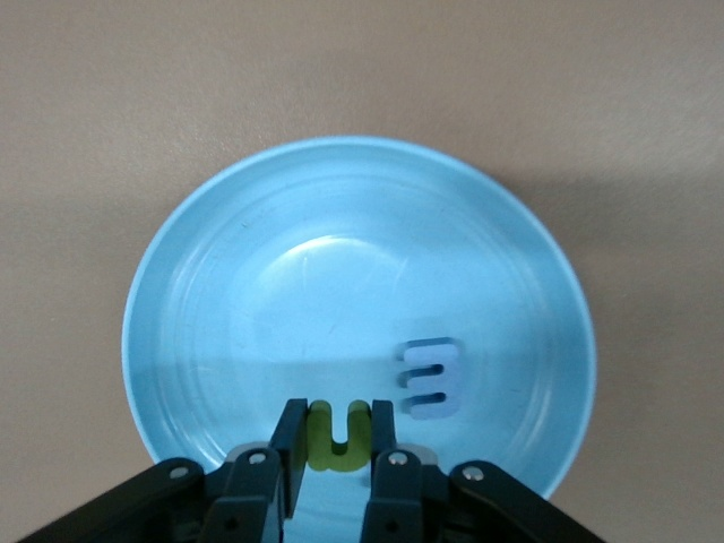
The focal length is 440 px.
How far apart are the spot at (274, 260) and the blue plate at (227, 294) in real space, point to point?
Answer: Roughly 27 millimetres.
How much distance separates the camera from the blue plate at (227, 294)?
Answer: Around 202 millimetres.
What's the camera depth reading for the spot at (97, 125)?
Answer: The spot at (97, 125) sits about 196 millimetres away.
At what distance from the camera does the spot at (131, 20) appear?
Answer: Approximately 185 millimetres.
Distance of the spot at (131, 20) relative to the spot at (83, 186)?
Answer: Estimated: 76 millimetres.
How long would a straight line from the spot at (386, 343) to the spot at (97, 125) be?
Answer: Looks like 163 millimetres.
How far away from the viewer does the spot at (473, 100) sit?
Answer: Its depth is about 182 millimetres.
